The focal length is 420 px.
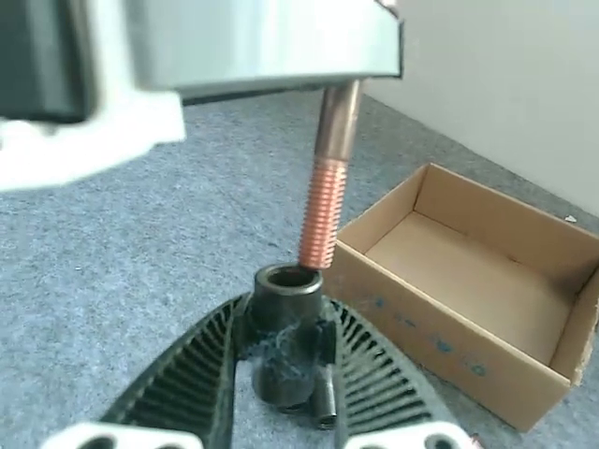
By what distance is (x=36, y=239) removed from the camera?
322 mm

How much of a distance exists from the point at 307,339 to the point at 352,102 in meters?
0.06

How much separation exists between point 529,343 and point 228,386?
0.869 feet

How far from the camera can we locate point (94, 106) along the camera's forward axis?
0.176ft

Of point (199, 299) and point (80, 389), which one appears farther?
point (199, 299)

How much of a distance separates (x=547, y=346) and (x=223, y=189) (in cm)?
29.2

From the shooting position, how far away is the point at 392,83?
56.4 cm

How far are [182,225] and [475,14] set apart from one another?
0.37m

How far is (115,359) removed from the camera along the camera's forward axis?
0.25 metres

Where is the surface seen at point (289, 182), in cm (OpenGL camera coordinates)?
(-2.1, 4.2, -41.9)

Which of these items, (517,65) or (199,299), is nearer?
(199,299)

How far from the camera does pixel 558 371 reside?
0.810ft

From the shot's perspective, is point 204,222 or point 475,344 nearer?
point 475,344

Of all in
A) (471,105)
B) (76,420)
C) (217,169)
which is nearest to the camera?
(76,420)

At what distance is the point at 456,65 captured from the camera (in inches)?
19.10

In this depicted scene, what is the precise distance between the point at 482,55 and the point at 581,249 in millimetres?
249

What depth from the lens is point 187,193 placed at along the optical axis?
15.24 inches

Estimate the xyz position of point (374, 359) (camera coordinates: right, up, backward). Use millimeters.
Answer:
(14, -30, -95)

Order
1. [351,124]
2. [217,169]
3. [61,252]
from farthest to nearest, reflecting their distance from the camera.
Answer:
[217,169] > [61,252] > [351,124]

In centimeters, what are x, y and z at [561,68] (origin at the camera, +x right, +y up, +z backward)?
(23.8, 14.9, -40.2)

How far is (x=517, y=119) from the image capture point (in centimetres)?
45.0

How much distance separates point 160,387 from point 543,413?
218 mm

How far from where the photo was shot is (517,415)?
0.771ft
